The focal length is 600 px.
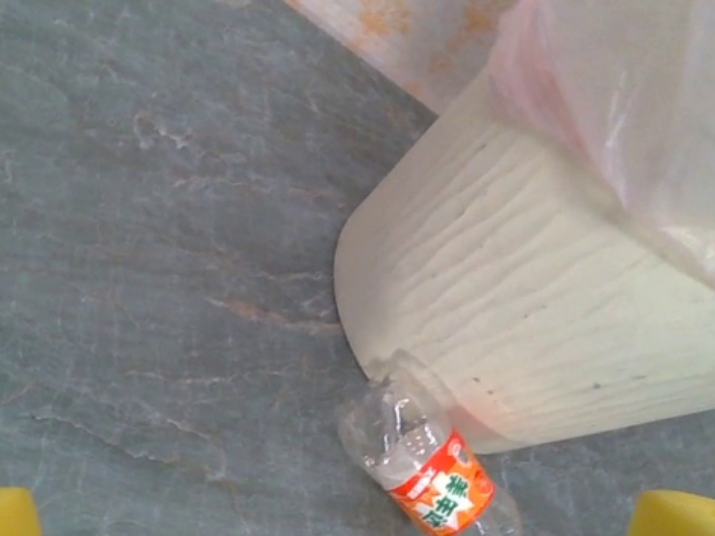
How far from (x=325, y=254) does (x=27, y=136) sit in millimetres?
201

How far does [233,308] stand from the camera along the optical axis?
35.9 cm

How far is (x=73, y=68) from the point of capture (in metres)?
0.373

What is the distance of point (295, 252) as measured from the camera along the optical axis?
40.8 cm

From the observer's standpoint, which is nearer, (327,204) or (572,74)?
(572,74)

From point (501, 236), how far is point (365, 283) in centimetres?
11.1

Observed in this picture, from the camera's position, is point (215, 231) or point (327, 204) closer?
point (215, 231)

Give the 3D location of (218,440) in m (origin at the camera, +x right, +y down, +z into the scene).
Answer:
(-0.076, 0.094, 0.315)

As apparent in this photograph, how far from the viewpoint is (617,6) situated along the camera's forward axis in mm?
225

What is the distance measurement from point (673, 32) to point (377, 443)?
22.6 cm

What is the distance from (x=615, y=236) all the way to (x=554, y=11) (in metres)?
0.094

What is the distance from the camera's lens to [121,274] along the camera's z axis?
32.7 centimetres

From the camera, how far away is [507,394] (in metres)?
0.315

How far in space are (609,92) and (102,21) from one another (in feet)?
1.107

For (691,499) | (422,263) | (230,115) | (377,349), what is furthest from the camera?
(230,115)

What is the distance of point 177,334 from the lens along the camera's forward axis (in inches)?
12.98

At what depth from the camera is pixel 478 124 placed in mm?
307

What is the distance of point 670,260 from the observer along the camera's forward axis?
0.749ft

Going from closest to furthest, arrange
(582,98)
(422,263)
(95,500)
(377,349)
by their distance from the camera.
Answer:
(582,98)
(95,500)
(422,263)
(377,349)

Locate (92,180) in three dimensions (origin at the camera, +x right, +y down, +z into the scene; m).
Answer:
(-0.156, -0.052, 0.344)

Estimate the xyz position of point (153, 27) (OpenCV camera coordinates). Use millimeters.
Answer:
(-148, -174, 430)

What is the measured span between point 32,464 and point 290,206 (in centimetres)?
23.7

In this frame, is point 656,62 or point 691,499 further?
point 656,62
